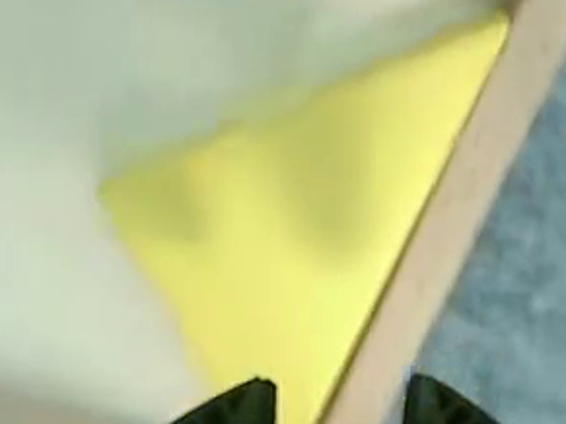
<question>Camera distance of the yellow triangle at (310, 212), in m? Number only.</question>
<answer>0.139</answer>
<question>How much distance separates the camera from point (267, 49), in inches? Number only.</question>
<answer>5.3</answer>
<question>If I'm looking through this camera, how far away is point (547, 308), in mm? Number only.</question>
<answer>153</answer>
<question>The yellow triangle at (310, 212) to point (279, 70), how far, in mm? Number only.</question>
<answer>23</answer>
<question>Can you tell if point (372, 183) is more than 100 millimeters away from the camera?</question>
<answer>yes</answer>
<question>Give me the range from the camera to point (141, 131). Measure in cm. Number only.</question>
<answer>14.3</answer>
